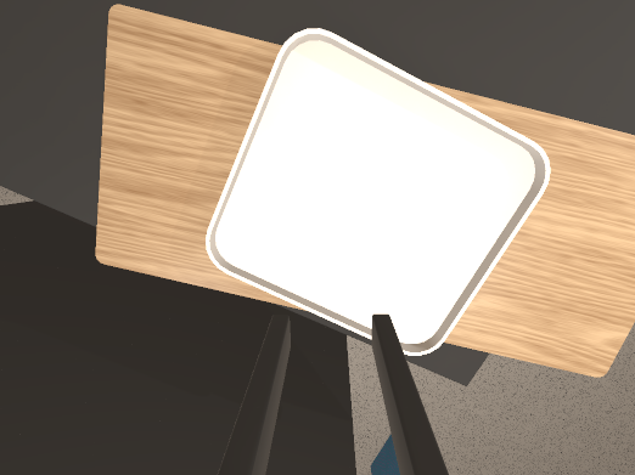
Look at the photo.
how far do the fingers have to go forward to get to the tray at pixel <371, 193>
Round it. Say it as you would aloud.
Answer:
Twenty-five centimetres.
how far do the fingers have to go forward to get to the spot at pixel <217, 233>
Round it. Say it as you would aloud.
Answer:
Twenty-six centimetres.
how far do the fingers have to go forward to get to the spot at pixel <155, 7>
Round it. Say it as you would aloud.
Answer:
Twenty-seven centimetres.
For a straight-on approach to the tray, what lateral and vertical repositioning does the gripper need first? Round it. Say it as you would aloud.
Answer:
Right five centimetres; up three centimetres.
in gripper frame, up/down to the spot at pixel <155, 7>? Round it. Say it as you would aloud.
Answer:
Up twenty-two centimetres.
From the jaws, how far left or right is the spot at pixel <155, 7>? Round it. Say it as you would aloud.
Answer:
Left eighteen centimetres.
Whether the spot at pixel <217, 233> is to the gripper's right. Reply YES or NO.
Answer:
NO.
